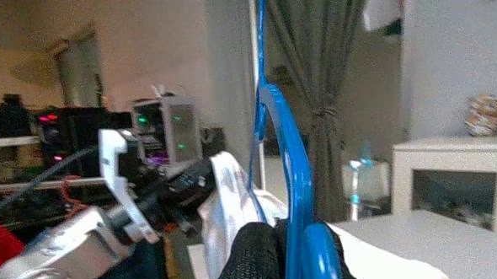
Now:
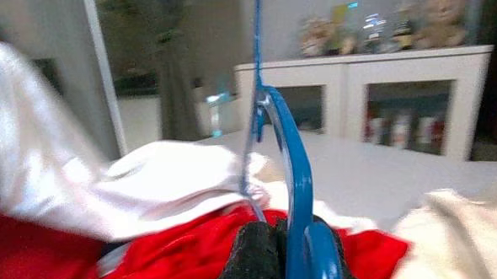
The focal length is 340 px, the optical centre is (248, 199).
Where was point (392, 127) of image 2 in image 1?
out of view
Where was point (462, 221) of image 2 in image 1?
out of view
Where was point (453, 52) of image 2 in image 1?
out of view
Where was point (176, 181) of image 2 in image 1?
out of view
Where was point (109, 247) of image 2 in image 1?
out of view
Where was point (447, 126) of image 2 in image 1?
out of view
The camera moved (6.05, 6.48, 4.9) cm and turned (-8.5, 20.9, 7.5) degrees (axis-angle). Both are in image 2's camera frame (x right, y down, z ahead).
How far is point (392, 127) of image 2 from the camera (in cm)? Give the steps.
In image 1: out of view, so can't triangulate
Depth by eye ≈ 110.0 cm
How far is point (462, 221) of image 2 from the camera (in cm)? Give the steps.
In image 1: out of view, so can't triangulate
Depth by eye ≈ 32.4 cm
